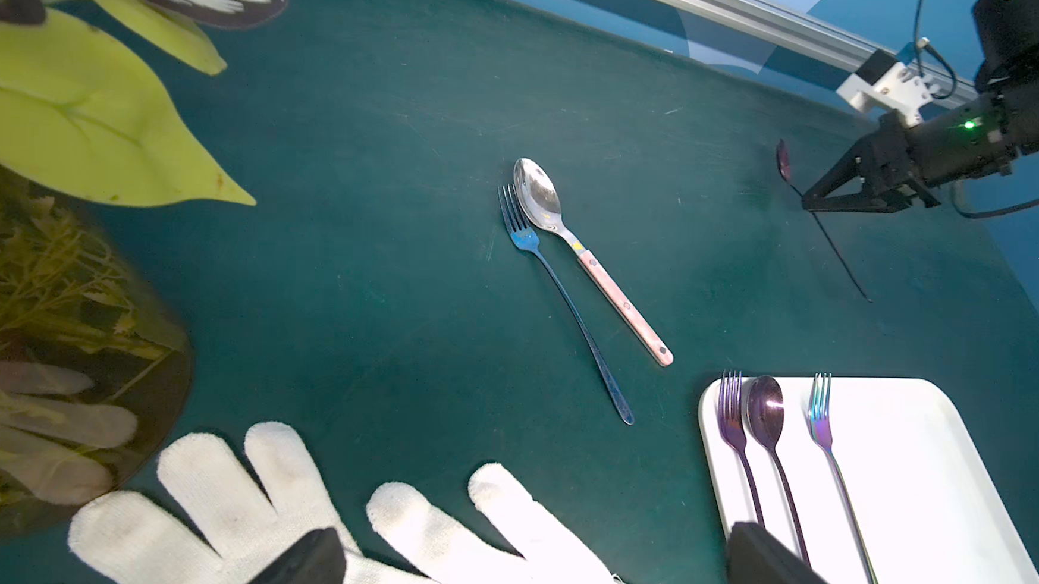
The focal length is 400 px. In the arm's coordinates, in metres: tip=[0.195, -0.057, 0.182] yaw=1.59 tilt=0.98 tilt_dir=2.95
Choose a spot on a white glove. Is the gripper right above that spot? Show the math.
White glove: pixel (404, 535)
Going straight down, the gripper lands at: (453, 520)
Gap right in the picture ≈ -0.027 m
Gap up in the picture ≈ -0.006 m
Picture right, in the arm's axes = (cos(yaw), sin(yaw)) = (cos(1.59), sin(1.59)) = (-0.019, 1.000)
Picture up, in the arm's axes = (-sin(yaw), cos(yaw)) = (-1.000, -0.019)
Move = gap right · picture right + gap up · picture up = -0.027 · (-0.019, 1.000) + (-0.006) · (-1.000, -0.019) = (0.007, -0.027) m
Goal = tip + move = (0.195, -0.057) + (0.007, -0.027) = (0.202, -0.084) m
Length of the move = √(0.007² + (-0.027)²) = 0.028 m
Lined up (within 0.02 m)? 0.028 ≥ 0.02, so no
